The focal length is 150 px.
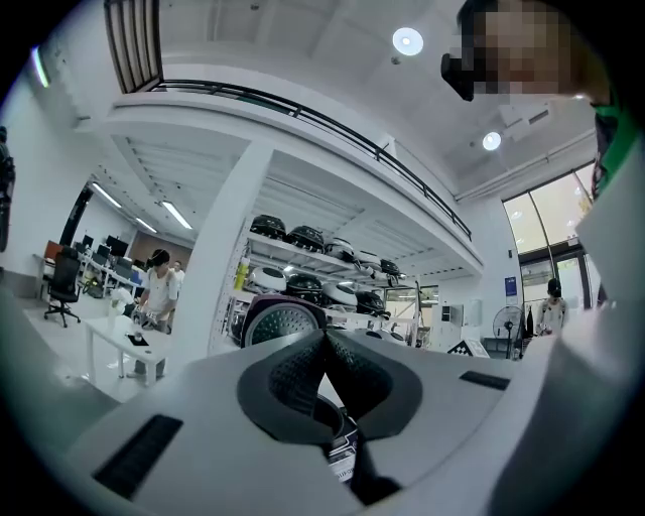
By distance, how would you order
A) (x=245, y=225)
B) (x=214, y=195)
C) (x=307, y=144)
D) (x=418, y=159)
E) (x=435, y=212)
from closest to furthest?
(x=245, y=225) → (x=307, y=144) → (x=435, y=212) → (x=214, y=195) → (x=418, y=159)

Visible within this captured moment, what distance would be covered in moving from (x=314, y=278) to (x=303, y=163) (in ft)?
3.493

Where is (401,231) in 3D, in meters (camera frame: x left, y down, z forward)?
(-1.454, -0.468, 2.584)

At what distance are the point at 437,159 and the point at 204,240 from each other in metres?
5.437

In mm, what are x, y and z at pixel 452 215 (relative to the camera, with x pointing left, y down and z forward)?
(-3277, -1053, 3097)

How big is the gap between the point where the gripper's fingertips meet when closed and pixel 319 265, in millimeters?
1493

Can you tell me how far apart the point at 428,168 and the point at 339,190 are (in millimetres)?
3806

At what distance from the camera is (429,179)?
132.22 inches

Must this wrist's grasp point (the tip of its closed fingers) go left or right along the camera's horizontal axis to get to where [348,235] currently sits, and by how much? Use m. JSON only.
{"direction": "right", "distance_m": 0.470}

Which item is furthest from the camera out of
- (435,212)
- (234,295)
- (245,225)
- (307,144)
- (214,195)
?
(214,195)

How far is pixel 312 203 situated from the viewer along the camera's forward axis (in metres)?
2.295

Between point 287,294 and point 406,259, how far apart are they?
353.7cm

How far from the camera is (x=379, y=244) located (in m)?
3.276

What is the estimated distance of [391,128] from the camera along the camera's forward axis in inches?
108.47

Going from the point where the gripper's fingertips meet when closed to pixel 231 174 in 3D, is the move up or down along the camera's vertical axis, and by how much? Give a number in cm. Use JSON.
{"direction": "up", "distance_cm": 66.5}

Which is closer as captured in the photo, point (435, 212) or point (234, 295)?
point (234, 295)

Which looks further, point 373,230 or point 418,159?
point 418,159

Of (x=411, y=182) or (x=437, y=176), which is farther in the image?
(x=437, y=176)

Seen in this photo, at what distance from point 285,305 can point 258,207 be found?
2618 mm

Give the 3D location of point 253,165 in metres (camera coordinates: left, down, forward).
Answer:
(0.541, -0.723, 1.047)

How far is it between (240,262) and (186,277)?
37.2cm

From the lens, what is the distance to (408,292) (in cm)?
538.8

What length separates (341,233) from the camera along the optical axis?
284.8 cm

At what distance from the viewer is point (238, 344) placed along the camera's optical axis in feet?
3.292

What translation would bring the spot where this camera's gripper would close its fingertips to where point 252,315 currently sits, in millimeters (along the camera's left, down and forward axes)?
(198, 109, 272)

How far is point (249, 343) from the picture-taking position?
37.5 centimetres

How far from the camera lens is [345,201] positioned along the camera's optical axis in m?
2.115
